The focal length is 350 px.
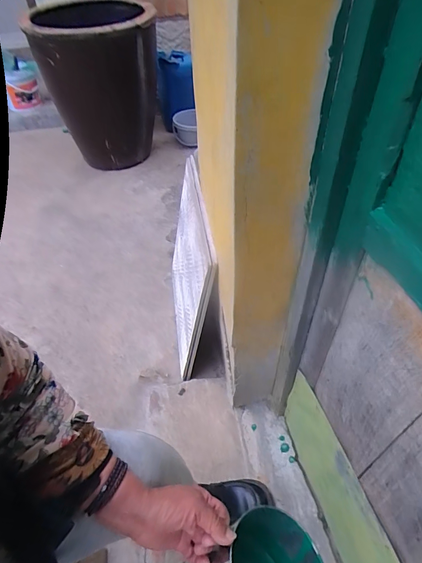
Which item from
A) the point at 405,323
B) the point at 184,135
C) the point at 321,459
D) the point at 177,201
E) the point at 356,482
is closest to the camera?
the point at 405,323

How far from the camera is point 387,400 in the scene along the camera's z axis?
0.45 m

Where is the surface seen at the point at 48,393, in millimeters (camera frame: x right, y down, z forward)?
(-187, 130, 406)

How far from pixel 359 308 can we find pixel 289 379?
33.3 cm

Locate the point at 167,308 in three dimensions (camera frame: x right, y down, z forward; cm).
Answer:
(-15.6, 9.7, 124.9)

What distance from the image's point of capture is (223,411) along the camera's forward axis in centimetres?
96.4

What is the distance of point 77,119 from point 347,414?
1602 mm

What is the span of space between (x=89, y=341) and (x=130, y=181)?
0.96 meters

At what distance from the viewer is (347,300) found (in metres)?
0.49

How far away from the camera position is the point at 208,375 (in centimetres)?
108.5

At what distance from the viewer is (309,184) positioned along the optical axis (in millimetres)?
464

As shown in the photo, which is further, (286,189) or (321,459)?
(321,459)

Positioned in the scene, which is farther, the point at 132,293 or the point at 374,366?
the point at 132,293

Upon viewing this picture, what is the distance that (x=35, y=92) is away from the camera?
2008mm

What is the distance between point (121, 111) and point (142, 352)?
1041 mm

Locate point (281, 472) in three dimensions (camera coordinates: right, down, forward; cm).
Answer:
(16.1, 43.4, 80.9)

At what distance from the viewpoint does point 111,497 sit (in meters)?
0.40

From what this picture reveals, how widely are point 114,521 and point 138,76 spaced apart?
157.3 centimetres

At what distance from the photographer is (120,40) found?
1.29 metres

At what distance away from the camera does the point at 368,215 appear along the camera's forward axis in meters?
0.41

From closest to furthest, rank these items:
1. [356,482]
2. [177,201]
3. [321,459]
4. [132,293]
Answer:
[356,482] → [321,459] → [132,293] → [177,201]

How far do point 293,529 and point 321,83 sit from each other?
55.8cm
